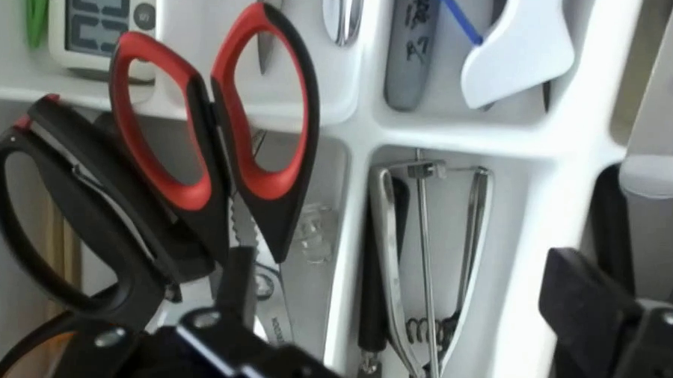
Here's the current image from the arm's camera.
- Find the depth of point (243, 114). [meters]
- 0.240 meters
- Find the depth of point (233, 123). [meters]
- 0.234 meters
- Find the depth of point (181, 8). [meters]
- 0.249 meters
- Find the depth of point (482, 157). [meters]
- 0.282 meters
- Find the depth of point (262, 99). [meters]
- 0.275 meters
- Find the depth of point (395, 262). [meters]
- 0.275 meters
